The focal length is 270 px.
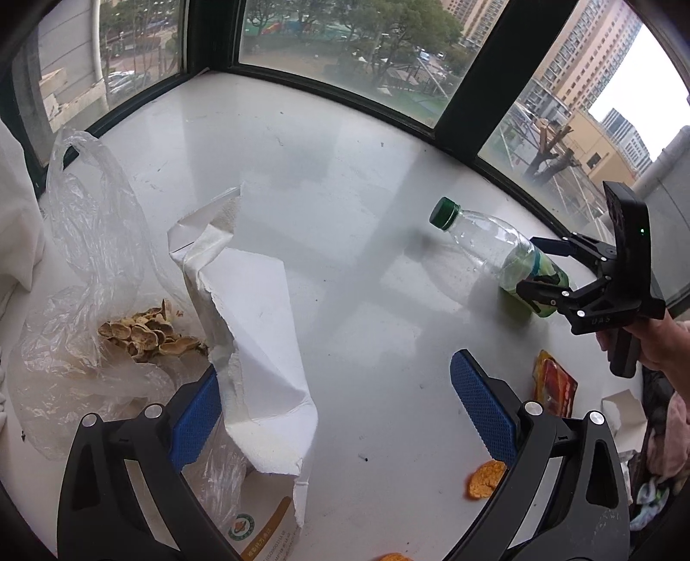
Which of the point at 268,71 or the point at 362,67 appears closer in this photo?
the point at 362,67

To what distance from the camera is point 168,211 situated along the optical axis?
213 mm

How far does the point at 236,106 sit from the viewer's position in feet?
1.033

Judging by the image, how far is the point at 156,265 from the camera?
0.188m

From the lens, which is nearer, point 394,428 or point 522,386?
point 394,428

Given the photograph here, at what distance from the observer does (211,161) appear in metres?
0.254

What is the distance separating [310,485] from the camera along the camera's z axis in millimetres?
147

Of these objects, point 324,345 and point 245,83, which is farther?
point 245,83

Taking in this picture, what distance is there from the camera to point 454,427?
191 millimetres

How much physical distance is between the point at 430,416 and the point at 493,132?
400 millimetres

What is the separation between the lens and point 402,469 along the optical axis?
16.6 centimetres

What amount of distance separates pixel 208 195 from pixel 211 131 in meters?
0.126

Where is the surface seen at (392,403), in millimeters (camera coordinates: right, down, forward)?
(39, 97, 191)

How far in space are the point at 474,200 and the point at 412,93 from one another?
0.193 metres

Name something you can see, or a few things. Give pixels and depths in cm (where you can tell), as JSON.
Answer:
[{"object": "thin plastic bag", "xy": [86, 242]}, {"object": "torn white paper bag", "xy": [255, 328]}, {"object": "white paper scrap", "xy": [623, 410]}, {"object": "red wrapper", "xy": [554, 384], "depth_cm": 22.0}]

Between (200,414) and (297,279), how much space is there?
150 mm

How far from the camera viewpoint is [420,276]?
254mm

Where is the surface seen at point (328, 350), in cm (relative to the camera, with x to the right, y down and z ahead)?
(-1.1, 5.3, 19.8)
